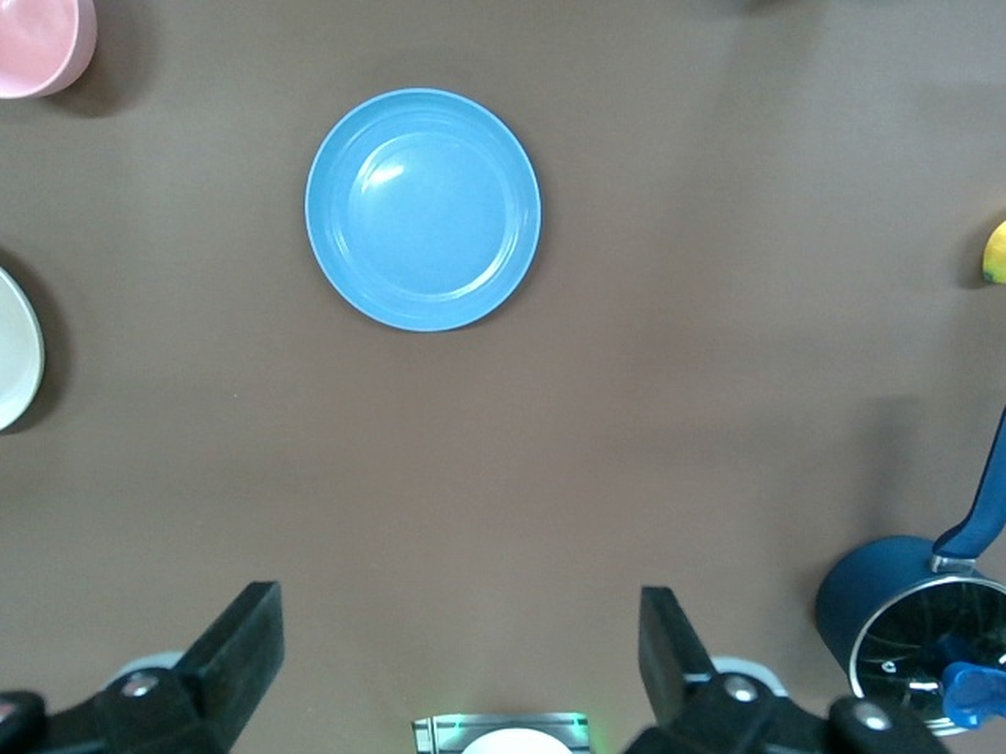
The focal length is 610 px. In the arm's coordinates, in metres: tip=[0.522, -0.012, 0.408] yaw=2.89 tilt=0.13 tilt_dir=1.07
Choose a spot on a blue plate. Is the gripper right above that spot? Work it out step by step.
Blue plate: at (425, 200)
Spot straight below the gripper: (504, 338)
Error right in the picture ~ -0.067 m
Error up in the picture ~ 0.122 m
Picture right, in the arm's axes = (cos(yaw), sin(yaw)) = (cos(2.89), sin(2.89)) = (-0.969, 0.249)
Picture up, in the arm's axes = (-sin(yaw), cos(yaw)) = (-0.249, -0.969)
Move = error right * picture right + error up * picture up = -0.067 * (-0.969, 0.249) + 0.122 * (-0.249, -0.969) = (0.035, -0.135) m
Goal = tip + move = (0.522, -0.012) + (0.035, -0.135) = (0.557, -0.147) m
Length of the move = sqrt(0.035**2 + (-0.135)**2) = 0.139 m
Lined up (within 0.02 m)? 0.139 >= 0.02, so no
